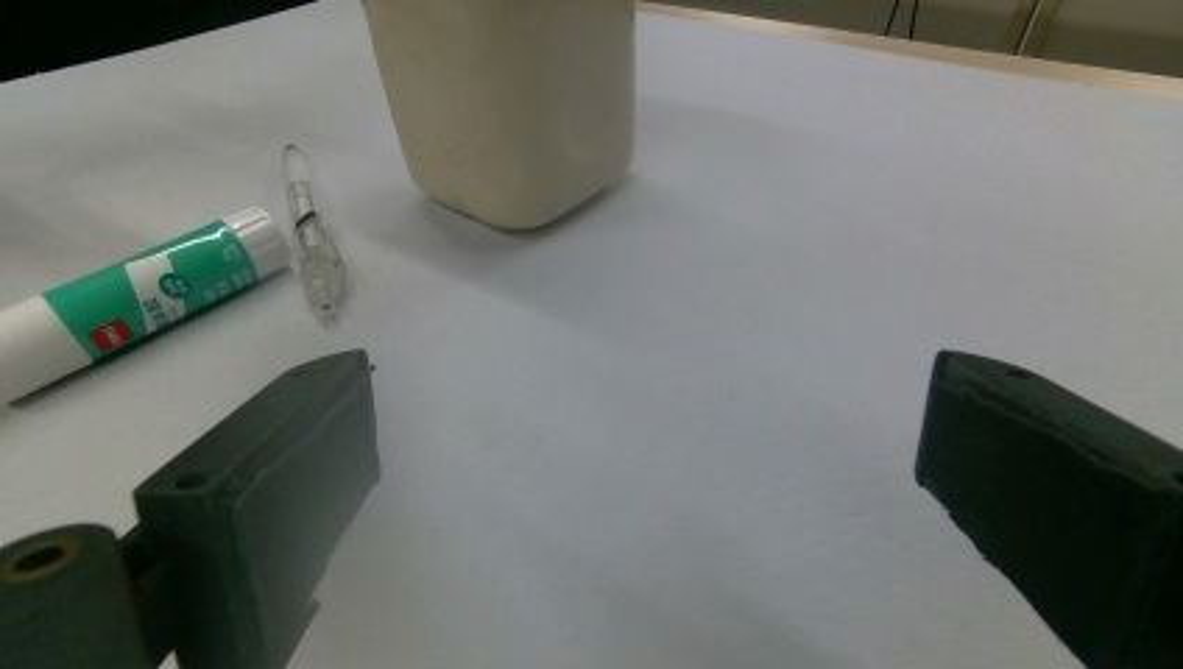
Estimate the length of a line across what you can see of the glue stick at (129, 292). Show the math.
True span: about 2.4 cm
Endpoints: (116, 265), (149, 333)
Apparent span = sqrt((149 - 116)^2 + (333 - 265)^2) = 76 px
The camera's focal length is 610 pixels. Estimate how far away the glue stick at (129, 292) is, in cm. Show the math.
Distance from the camera = focal length * true span / apparent span = 610 * 2.4 / 76 = 19.3 cm
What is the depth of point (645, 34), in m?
0.426
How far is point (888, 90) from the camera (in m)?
0.332
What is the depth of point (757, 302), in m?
0.206
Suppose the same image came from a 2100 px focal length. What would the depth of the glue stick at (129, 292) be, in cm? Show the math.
Distance from the camera = focal length * true span / apparent span = 2100 * 2.4 / 76 = 66.3 cm
